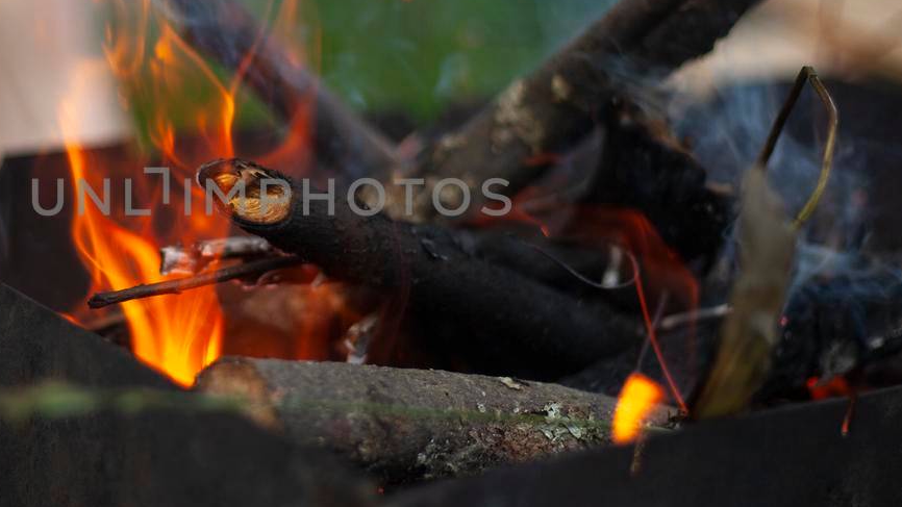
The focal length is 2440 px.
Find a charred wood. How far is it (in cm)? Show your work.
Location: (415, 414)
Opposite edges: (198, 388), (668, 425)
Size in pixels = √((668 − 198)² + (425 − 388)²) = 471 px
True size ≈ 14.8 cm
Distance = focal length × true size ÷ size in pixels = 2440 × 14.8 ÷ 471 = 76.7 cm
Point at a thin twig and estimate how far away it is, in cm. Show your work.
Location: (197, 280)
Opposite edges: (89, 303), (300, 258)
Size in pixels = √((300 − 89)² + (303 − 258)²) = 216 px
True size ≈ 7.4 cm
Distance = focal length × true size ÷ size in pixels = 2440 × 7.4 ÷ 216 = 83.6 cm
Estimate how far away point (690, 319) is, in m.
0.883
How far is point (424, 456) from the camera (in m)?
0.766
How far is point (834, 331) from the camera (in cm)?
88.8
